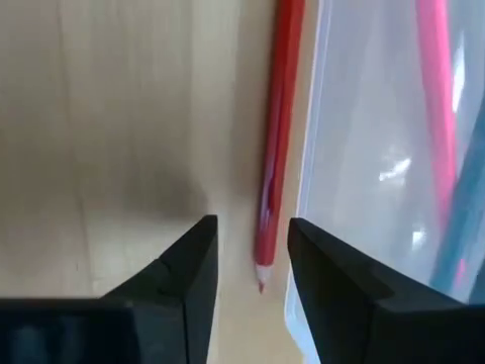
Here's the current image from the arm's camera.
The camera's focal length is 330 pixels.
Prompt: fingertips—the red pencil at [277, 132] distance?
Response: 3.6 centimeters, roughly.

